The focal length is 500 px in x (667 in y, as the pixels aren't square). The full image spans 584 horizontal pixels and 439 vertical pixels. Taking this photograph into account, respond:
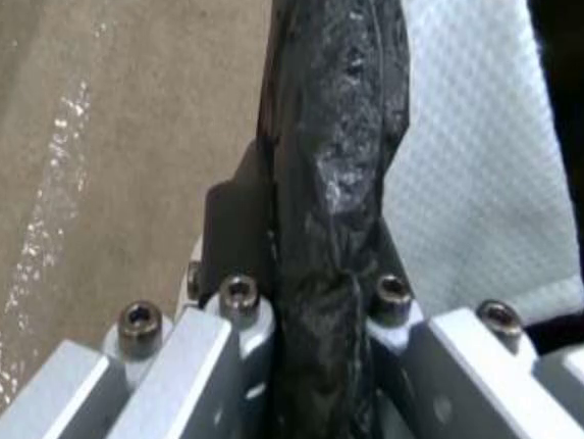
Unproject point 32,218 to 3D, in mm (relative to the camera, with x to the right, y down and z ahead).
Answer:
(-295, 0, 537)

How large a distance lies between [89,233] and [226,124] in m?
0.212

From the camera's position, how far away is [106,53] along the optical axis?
0.645m

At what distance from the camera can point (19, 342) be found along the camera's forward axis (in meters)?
0.490

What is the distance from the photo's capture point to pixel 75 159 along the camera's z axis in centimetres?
57.8

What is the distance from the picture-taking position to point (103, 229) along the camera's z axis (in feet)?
1.834

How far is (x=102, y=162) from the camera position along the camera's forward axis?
1.928 ft

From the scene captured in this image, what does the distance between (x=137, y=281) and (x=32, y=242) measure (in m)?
0.121

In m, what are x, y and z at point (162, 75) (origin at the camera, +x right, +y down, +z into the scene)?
(-0.178, -0.148, 0.660)

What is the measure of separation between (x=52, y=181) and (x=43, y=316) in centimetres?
12.5

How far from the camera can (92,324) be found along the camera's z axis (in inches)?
20.45

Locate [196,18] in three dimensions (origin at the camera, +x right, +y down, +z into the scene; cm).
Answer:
(-14.2, -22.2, 71.4)

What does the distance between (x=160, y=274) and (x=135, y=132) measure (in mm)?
150

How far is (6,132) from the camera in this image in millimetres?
564

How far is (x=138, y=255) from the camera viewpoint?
56.1 cm

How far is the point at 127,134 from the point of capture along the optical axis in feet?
2.007
